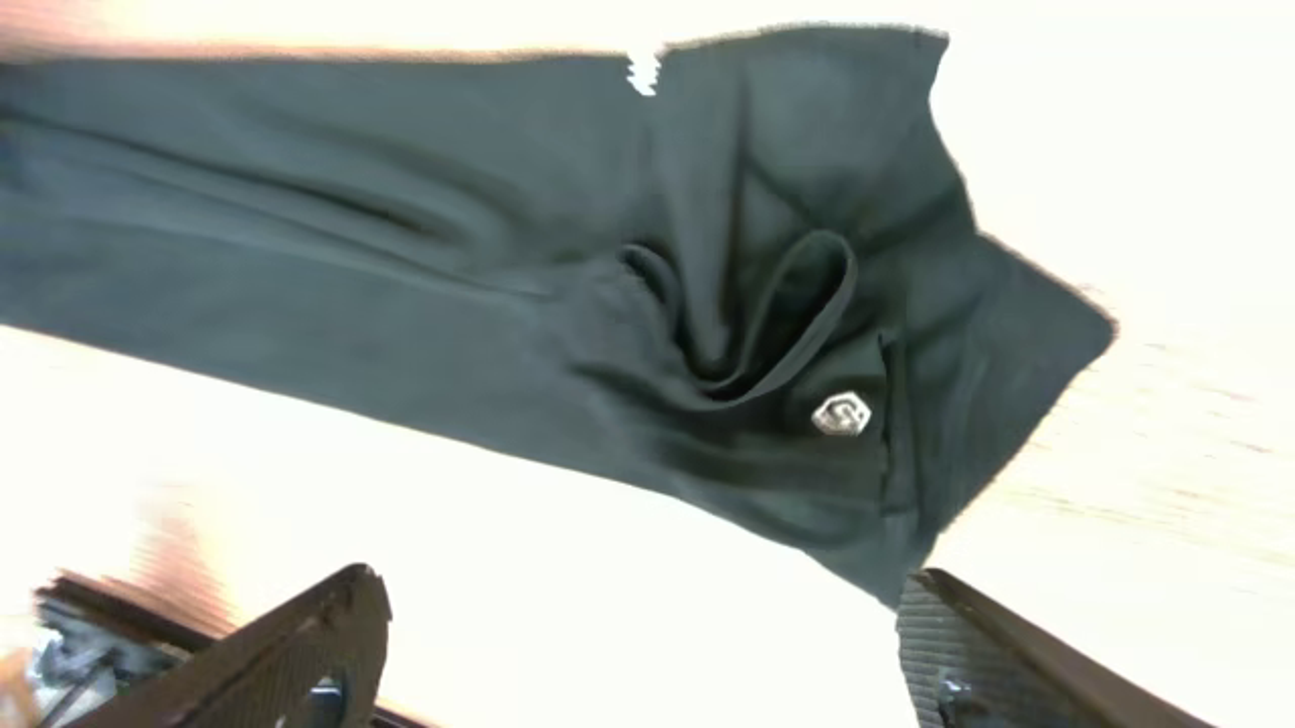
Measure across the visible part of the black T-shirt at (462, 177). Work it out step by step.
Real size: about 51.9 cm
Endpoints: (90, 60), (1076, 371)
Size in the image = sqrt((1076 - 90)^2 + (371 - 60)^2) = 1034 px
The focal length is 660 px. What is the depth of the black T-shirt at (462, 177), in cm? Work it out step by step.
Depth = focal length * real size / size in the image = 660 * 51.9 / 1034 = 33.1 cm
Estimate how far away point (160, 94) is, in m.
0.352
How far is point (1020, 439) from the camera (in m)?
0.269
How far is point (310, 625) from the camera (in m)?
0.074
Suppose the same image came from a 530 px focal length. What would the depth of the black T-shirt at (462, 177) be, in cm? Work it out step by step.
Depth = focal length * real size / size in the image = 530 * 51.9 / 1034 = 26.6 cm
